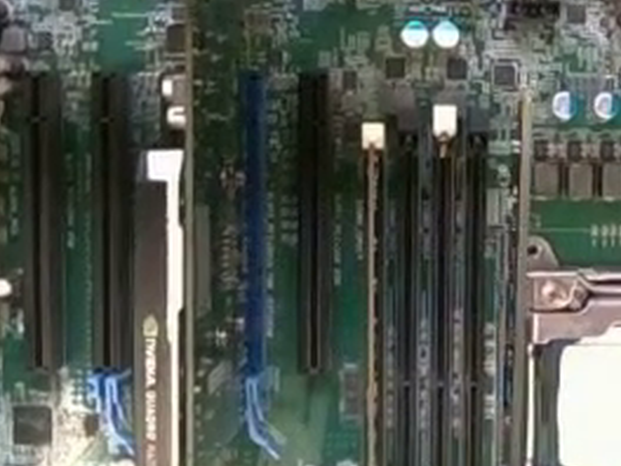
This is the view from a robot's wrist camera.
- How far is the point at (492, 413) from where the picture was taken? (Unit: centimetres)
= 28.1
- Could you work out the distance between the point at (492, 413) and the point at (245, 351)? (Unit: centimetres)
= 7.7
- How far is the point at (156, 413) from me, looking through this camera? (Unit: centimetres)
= 22.2
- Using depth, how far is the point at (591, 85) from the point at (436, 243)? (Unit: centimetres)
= 6.8
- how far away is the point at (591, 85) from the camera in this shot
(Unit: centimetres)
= 27.6
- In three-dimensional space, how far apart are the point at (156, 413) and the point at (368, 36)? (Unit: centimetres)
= 12.9
